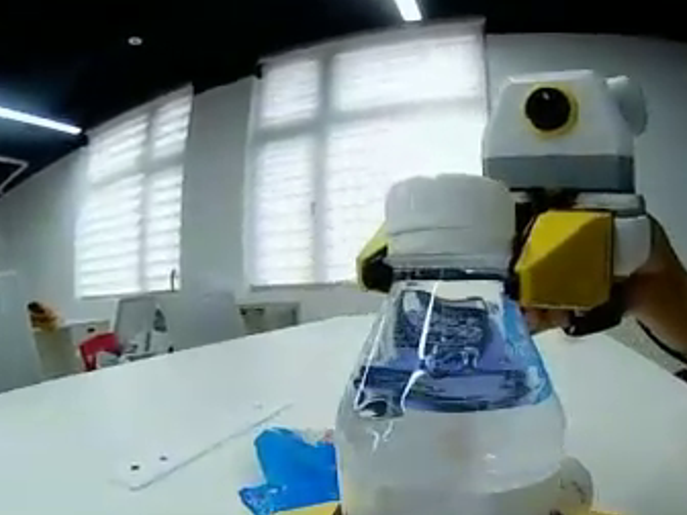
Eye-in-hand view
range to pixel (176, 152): 10.8 feet.
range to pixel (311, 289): 9.0 feet.
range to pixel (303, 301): 9.1 feet.
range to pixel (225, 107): 10.3 feet.
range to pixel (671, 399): 1.3 feet.
